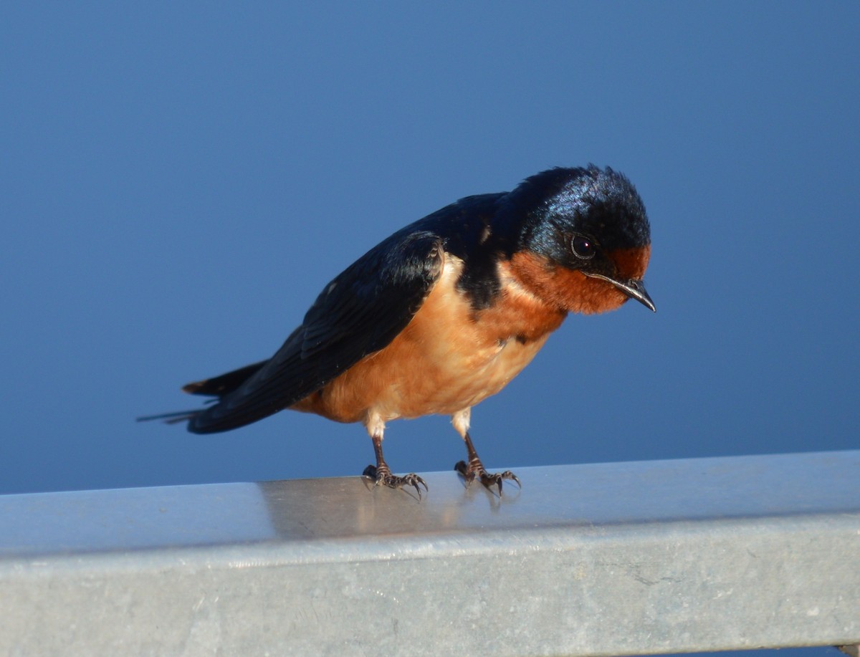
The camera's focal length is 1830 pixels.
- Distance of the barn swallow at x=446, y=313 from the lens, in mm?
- roughly 377mm
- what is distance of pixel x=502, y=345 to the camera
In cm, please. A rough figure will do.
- roughly 38cm
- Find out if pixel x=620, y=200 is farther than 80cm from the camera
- no
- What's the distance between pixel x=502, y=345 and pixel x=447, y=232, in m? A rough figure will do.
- roughly 0.03m
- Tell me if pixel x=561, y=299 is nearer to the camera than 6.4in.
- no
